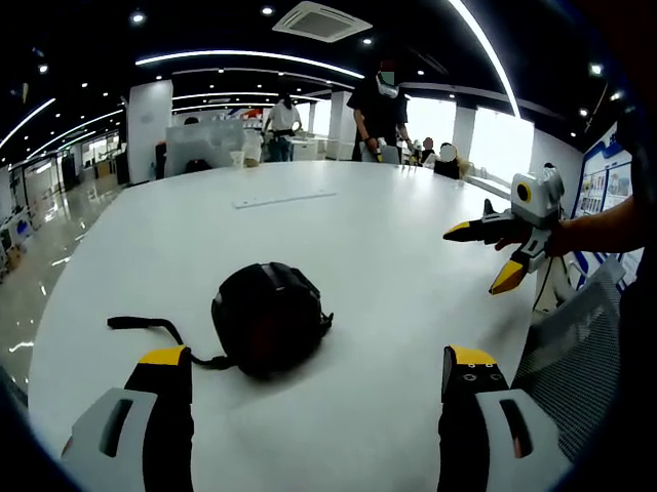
Compare the table seen at 359,220 with the tape measure seen at 269,315: which one is closer to the camera? -> The tape measure.
Is the gap between the camera and pixel 330,71 smaller than 2 m? -> No.
Please compute the straight-line distance between the table seen at 359,220 and the tape measure seen at 269,315. -> Approx. 0.38 m.
what depth is pixel 359,112 at -> Approx. 1.43 m.
From this vantage point, how far off is pixel 398,361? -> Approx. 0.18 m.
